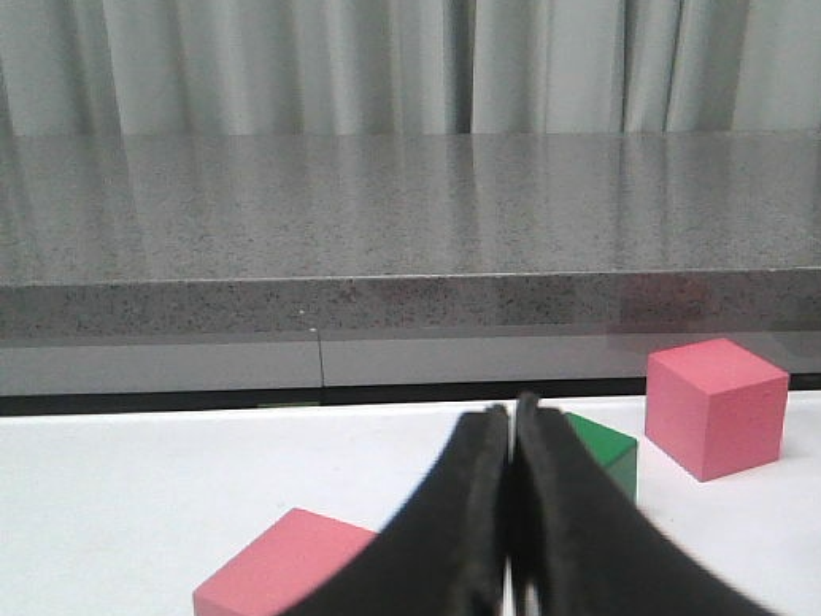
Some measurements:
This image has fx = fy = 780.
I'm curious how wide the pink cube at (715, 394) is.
The pink cube at (715, 394) is approximately 8.1 cm in width.
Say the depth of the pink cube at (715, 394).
In this image, the depth of the pink cube at (715, 394) is roughly 44.5 cm.
